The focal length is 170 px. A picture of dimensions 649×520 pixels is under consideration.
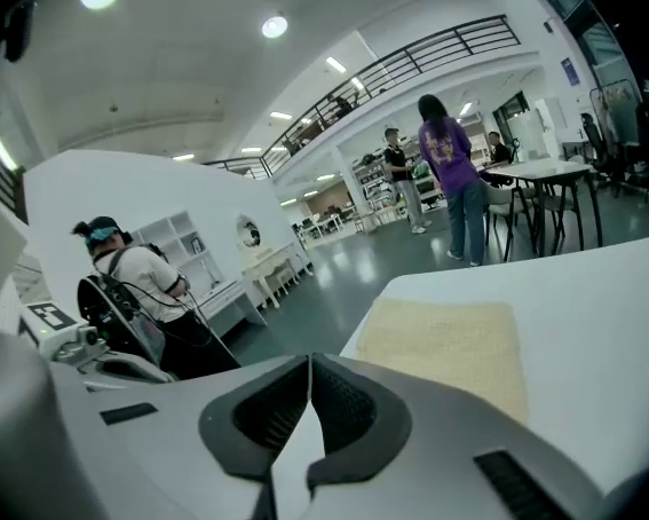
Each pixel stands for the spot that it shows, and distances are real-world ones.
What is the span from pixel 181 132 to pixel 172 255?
6023mm

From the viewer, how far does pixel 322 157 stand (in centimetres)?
459.1

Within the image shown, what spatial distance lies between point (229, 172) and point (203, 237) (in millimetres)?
1515

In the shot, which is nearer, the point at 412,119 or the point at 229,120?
the point at 412,119

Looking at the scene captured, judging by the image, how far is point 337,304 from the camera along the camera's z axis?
204.4cm

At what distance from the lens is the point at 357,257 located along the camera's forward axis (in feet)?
10.67

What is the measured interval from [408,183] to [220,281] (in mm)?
3392

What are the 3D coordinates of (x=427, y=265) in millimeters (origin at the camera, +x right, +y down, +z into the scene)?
(1217, 53, 1907)

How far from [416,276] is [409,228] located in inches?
135.11

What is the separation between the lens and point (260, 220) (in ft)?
10.52

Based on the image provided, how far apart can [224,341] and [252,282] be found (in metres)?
1.04

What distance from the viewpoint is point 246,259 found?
2.72m

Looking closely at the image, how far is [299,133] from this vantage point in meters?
4.73

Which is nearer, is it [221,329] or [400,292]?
[400,292]

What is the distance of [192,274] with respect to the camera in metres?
1.94

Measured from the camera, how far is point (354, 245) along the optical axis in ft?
13.46

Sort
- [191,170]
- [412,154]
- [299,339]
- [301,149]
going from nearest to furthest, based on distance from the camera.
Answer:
[299,339]
[191,170]
[412,154]
[301,149]

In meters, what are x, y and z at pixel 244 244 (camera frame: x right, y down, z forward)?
(-1.355, -0.271, 2.759)

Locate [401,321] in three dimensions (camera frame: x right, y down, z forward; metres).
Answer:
(0.129, 0.100, 0.268)

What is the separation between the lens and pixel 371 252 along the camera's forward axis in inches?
123.33

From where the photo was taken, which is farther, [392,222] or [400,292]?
[392,222]

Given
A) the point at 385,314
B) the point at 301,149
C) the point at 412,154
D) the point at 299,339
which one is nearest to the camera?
the point at 385,314

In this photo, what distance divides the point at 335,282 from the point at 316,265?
138.3 cm
